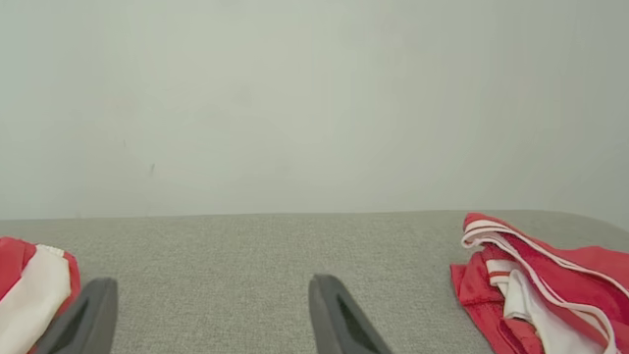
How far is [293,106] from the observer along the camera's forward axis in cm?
63.5

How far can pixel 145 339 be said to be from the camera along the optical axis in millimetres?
273

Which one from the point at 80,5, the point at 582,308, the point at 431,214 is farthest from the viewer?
the point at 80,5

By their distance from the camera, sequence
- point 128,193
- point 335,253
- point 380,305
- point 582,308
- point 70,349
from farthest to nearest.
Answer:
point 128,193 > point 335,253 > point 380,305 > point 582,308 > point 70,349

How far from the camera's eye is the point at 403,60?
2.065 ft

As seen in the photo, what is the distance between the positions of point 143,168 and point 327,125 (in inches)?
9.88

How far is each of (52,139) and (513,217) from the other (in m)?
0.570

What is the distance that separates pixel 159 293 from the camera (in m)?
0.323

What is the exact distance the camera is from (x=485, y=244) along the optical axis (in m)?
0.341

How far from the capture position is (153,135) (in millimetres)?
632

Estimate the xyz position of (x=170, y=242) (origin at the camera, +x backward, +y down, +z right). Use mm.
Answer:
(-405, 55, -125)

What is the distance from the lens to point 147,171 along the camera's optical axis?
2.117ft

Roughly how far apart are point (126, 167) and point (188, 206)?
101mm

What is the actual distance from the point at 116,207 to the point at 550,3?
0.586 metres

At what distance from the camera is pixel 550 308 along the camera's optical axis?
28.8 cm

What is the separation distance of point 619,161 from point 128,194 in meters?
0.645

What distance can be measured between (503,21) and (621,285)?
0.405 meters

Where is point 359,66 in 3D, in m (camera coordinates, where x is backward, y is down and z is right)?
(-0.628, -0.130, 0.051)

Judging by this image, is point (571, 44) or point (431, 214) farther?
point (571, 44)

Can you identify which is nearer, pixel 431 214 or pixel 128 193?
pixel 431 214

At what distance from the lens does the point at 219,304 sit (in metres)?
0.313

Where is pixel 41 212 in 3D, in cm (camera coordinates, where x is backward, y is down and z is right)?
(-64.8, 4.4, -39.4)

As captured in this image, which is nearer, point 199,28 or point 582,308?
point 582,308
